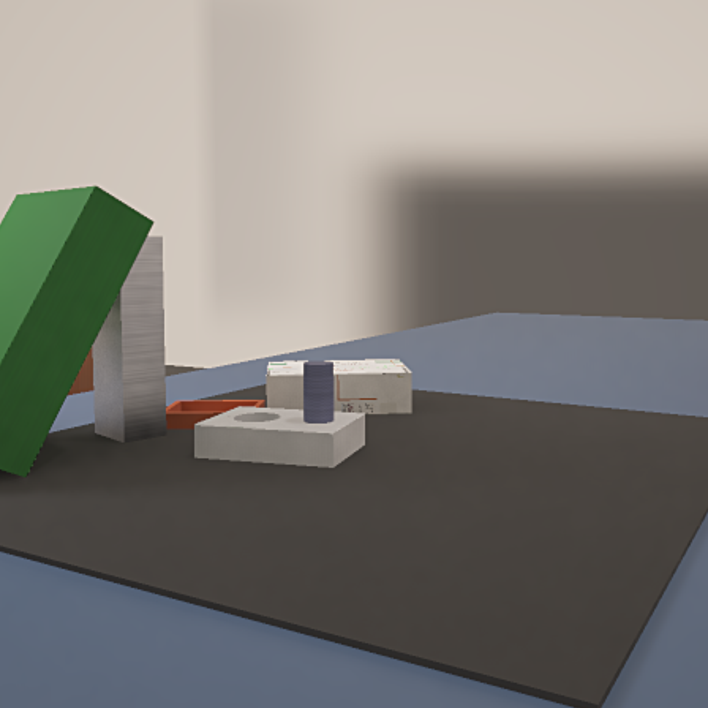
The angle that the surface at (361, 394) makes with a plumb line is 0 deg.
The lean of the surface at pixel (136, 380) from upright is 0 deg.
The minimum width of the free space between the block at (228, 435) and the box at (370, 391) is 6.0cm.
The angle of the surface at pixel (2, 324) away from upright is 29 deg.
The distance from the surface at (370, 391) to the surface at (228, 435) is 15.8cm.
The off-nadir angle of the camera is 83 deg.
